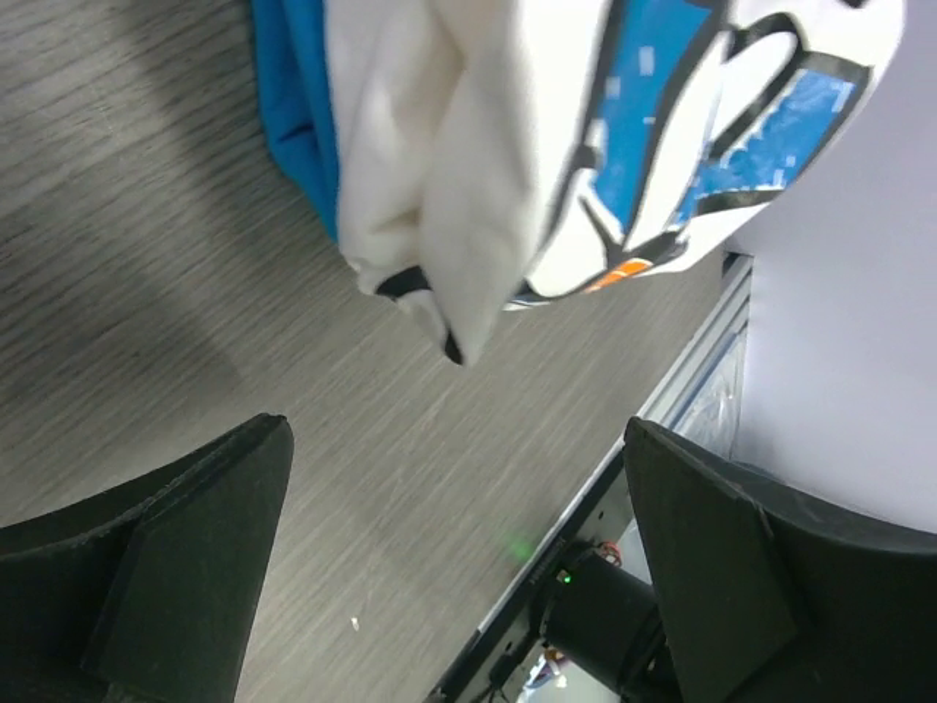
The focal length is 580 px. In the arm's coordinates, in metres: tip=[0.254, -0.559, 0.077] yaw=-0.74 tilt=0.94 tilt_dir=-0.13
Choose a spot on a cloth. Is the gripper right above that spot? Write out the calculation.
Cloth: pixel (495, 154)
Spot straight below the gripper: (329, 368)
Gap right in the picture: about -0.015 m (measured in the arm's xy plane; from this camera angle, the point appears right of the landing spot)
Gap up in the picture: about 0.067 m
Picture right, in the arm's axes = (cos(yaw), sin(yaw)) = (cos(-0.74), sin(-0.74)) = (0.738, -0.674)
Picture up, in the arm's axes = (-sin(yaw), cos(yaw)) = (0.674, 0.738)
Move = gap right * picture right + gap up * picture up = -0.015 * (0.738, -0.674) + 0.067 * (0.674, 0.738) = (0.034, 0.060) m
Goal = tip + move = (0.254, -0.559) + (0.034, 0.060) = (0.288, -0.499) m
Length of the move = sqrt(0.034^2 + 0.060^2) = 0.069 m
Lined up (within 0.02 m)? 0.069 >= 0.02, so no
